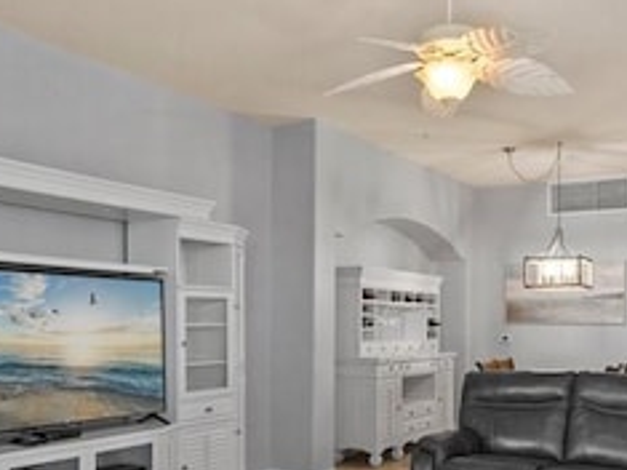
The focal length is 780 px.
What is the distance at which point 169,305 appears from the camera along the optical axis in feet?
16.2

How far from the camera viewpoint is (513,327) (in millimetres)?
8607

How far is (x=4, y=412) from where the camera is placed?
13.3 feet

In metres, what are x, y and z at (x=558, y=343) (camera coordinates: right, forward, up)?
(2.72, 8.31, -1.20)

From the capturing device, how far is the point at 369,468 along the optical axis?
649cm

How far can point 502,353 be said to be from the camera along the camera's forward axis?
867 centimetres

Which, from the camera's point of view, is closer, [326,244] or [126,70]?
[126,70]

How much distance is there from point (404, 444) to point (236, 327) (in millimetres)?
2588

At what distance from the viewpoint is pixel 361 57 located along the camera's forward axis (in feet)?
15.7

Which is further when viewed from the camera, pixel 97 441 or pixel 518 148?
pixel 518 148

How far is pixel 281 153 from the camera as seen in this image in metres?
6.35

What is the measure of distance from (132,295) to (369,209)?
8.96 feet

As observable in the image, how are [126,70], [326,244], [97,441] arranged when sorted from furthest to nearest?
[326,244] > [126,70] > [97,441]

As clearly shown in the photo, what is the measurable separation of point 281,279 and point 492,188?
11.8 feet

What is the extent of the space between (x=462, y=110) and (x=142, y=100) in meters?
2.29

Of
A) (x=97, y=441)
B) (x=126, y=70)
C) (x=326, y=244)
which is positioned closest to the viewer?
(x=97, y=441)

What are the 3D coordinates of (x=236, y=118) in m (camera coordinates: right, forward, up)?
(-0.55, 6.16, 0.85)

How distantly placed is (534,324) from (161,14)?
568 cm

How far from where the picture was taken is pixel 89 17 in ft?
14.3

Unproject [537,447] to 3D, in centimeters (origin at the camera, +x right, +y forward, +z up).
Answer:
(137, 452, -129)

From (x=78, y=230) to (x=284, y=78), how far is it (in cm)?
159

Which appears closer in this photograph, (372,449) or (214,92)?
(214,92)

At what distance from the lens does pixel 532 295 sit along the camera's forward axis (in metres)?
8.47
